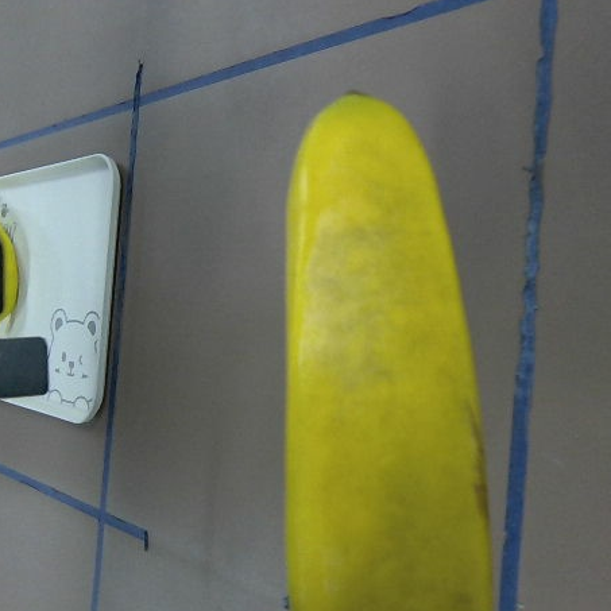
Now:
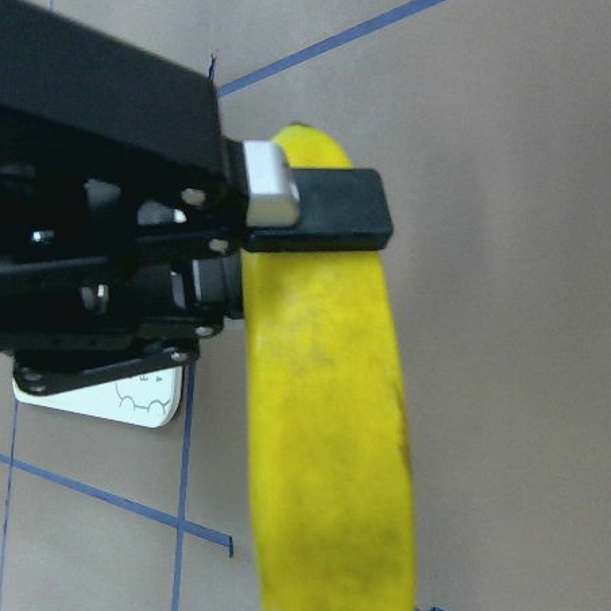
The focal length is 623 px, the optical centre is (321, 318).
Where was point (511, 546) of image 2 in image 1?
hidden
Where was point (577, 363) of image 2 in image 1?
hidden
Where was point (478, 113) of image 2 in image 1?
hidden
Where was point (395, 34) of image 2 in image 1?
[306, 67]
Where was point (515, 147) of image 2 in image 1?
hidden
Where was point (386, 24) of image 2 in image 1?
[298, 56]
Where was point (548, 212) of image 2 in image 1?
hidden
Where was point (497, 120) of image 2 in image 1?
hidden
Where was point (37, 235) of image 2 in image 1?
moved
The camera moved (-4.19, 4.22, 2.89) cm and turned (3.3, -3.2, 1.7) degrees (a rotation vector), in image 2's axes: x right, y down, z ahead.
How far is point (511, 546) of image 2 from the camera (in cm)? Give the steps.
Match in image 1: hidden, so can't triangulate
Depth by eye ~ 34.6 cm
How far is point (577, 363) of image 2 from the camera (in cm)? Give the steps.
Match in image 1: hidden, so can't triangulate
Depth by eye ~ 33.0 cm
